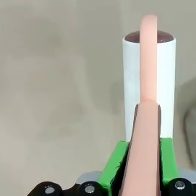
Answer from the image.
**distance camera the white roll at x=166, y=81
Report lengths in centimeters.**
That's 19.2 cm.

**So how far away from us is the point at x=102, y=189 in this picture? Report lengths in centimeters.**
The point at x=102, y=189 sits about 11.1 cm away.

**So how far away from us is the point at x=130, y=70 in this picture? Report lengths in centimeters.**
About 19.8 cm from the camera.

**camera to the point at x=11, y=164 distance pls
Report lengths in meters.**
The point at x=11, y=164 sits about 0.274 m away.

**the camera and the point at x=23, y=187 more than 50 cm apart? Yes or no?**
No.

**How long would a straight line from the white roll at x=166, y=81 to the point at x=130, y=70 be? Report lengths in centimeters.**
Approximately 2.9 cm.

